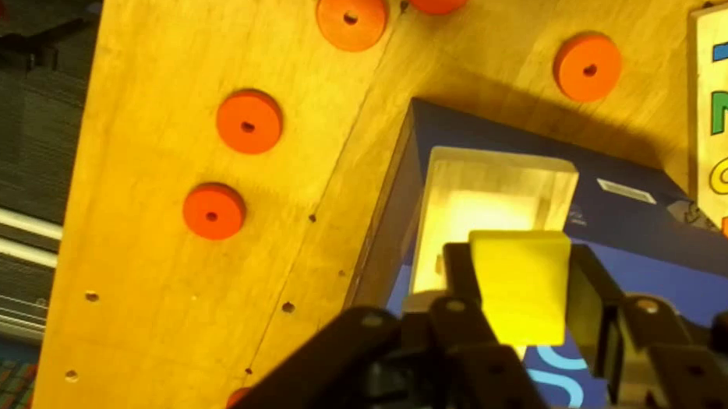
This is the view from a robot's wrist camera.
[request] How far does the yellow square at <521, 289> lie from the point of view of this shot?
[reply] 160 millimeters
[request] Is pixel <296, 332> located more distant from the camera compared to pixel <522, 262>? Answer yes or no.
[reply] Yes
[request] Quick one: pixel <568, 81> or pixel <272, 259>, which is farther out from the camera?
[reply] Pixel <272, 259>
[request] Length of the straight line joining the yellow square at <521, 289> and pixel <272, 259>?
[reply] 259 millimeters
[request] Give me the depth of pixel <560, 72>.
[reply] 315 millimeters
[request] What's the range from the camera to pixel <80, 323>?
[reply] 426 millimeters
